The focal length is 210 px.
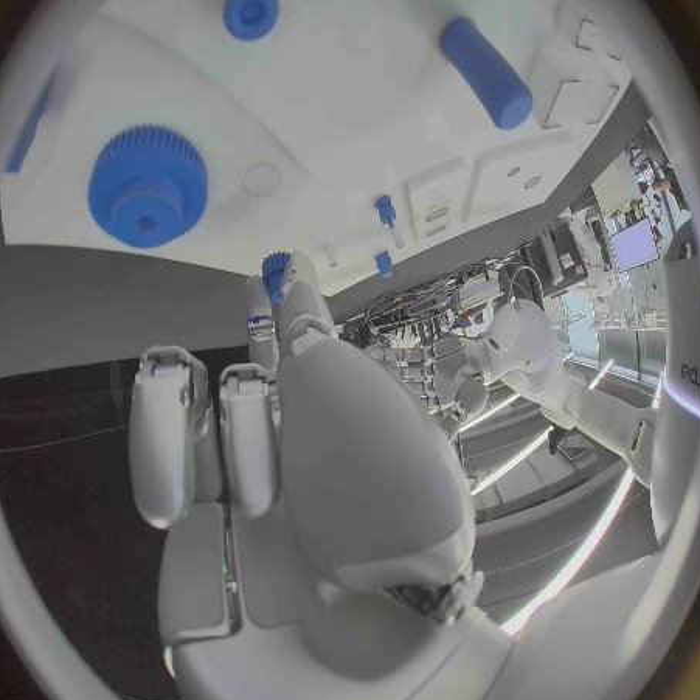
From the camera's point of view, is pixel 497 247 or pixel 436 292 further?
pixel 436 292

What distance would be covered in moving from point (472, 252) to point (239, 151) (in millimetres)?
482

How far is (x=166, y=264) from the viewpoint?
4.75 inches

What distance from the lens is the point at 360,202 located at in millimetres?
154

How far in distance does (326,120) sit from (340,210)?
0.265ft

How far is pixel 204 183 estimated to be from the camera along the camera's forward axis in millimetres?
74

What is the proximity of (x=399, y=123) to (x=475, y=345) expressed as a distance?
299 mm

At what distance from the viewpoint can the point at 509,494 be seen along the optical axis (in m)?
2.73

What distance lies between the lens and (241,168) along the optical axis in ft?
0.28

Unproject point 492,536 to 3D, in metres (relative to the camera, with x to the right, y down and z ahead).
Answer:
(2.189, 2.250, 2.282)

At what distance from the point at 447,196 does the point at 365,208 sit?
0.255 feet

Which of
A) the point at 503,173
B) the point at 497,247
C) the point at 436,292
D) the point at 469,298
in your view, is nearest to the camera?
the point at 503,173

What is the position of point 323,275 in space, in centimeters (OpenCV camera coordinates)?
(-3.5, -8.0, 27.0)

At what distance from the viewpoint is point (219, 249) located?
5.42 inches

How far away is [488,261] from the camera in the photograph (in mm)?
518

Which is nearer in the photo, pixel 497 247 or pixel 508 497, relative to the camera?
pixel 497 247

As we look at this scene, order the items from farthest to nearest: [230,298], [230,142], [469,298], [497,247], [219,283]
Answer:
[469,298]
[497,247]
[230,298]
[219,283]
[230,142]

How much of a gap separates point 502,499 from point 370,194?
431.8cm

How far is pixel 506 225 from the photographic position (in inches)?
11.78

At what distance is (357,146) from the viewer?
0.10m

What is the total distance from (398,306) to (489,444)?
4.67 meters

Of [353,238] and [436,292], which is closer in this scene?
[353,238]

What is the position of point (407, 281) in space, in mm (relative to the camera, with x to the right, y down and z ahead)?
(140, -132, 486)
